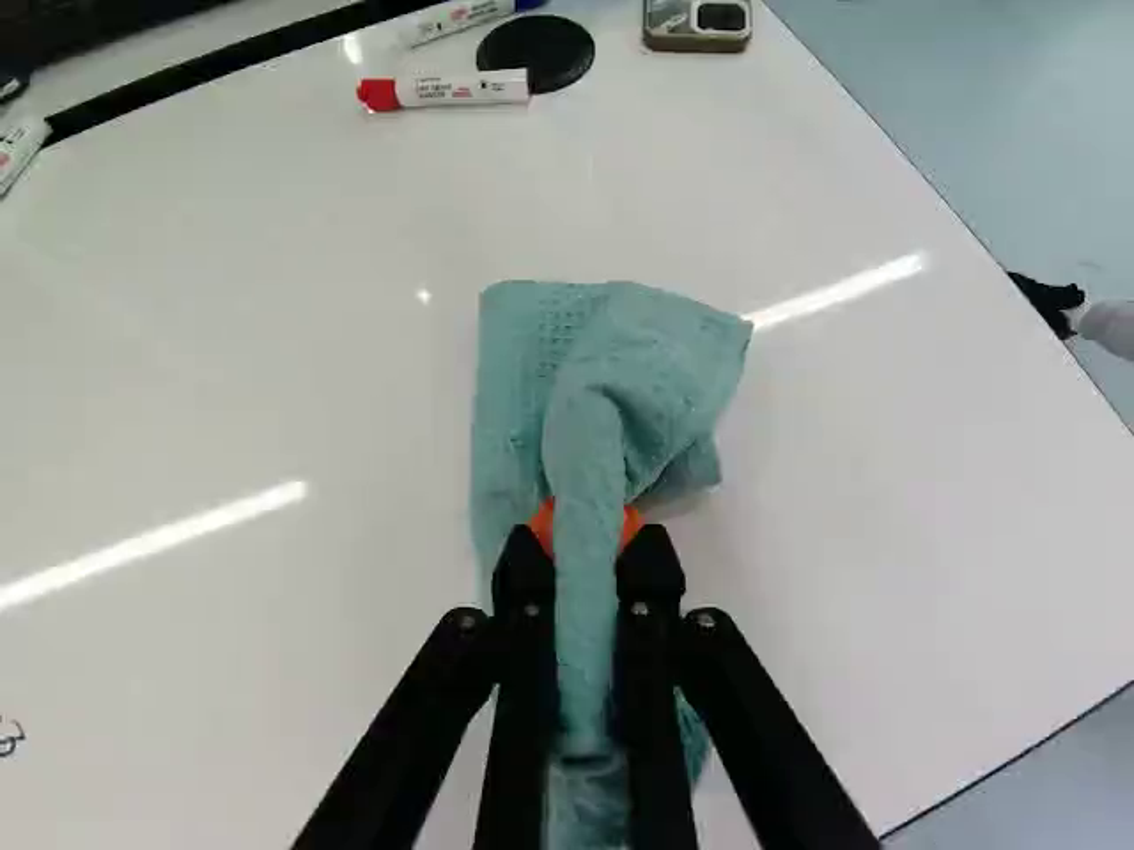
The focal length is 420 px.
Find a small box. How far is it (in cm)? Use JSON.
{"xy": [697, 20], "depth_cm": 30.5}
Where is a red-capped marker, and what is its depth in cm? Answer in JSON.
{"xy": [443, 92], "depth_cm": 29.2}
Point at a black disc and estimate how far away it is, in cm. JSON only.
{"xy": [550, 50], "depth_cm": 31.1}
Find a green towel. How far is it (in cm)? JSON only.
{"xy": [629, 363], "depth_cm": 14.9}
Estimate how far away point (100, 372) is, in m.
0.244
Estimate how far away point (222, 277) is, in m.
0.262
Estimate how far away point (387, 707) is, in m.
0.101
